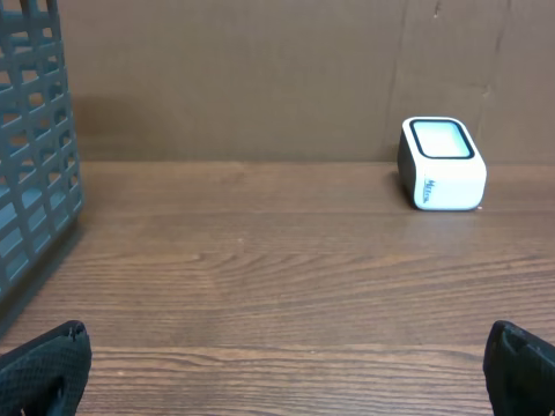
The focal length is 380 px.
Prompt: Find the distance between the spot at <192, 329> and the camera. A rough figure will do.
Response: Around 31 centimeters.

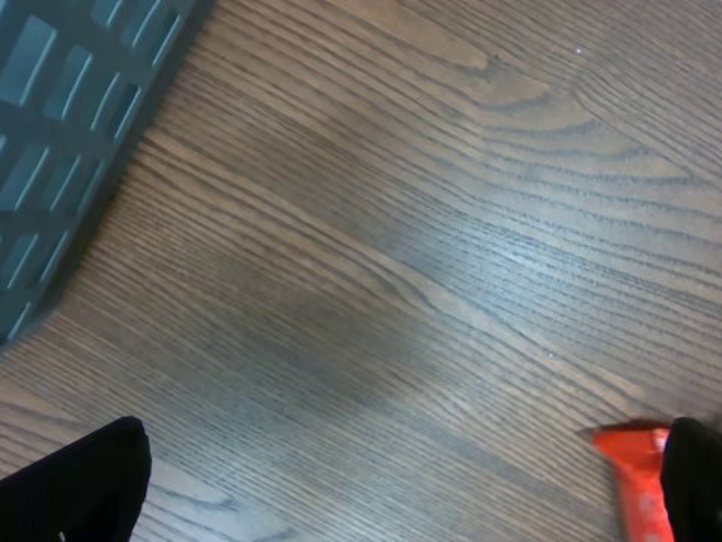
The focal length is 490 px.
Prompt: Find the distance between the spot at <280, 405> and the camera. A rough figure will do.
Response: Around 28 centimeters.

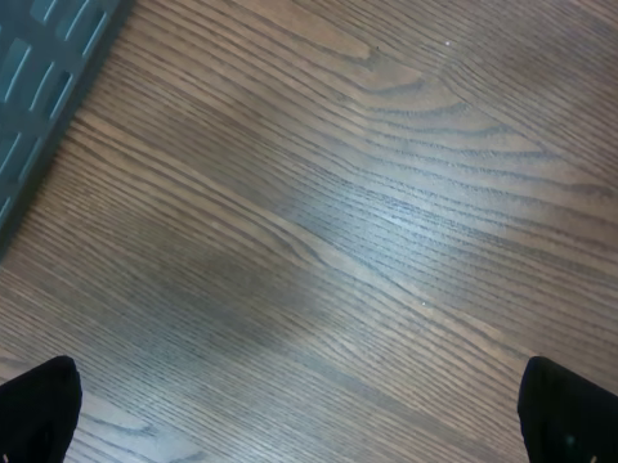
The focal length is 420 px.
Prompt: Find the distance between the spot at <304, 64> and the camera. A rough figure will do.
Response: Around 27 centimeters.

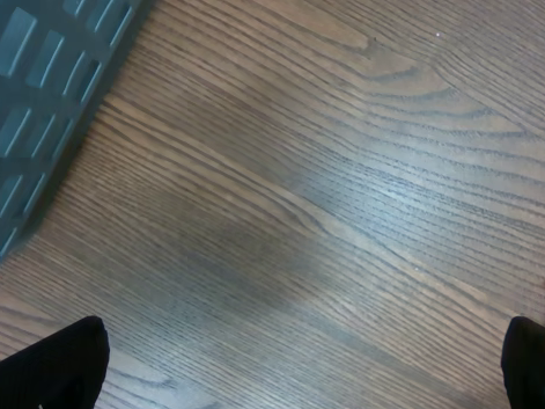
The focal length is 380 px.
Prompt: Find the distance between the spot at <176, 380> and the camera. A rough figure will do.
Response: Around 28 centimeters.

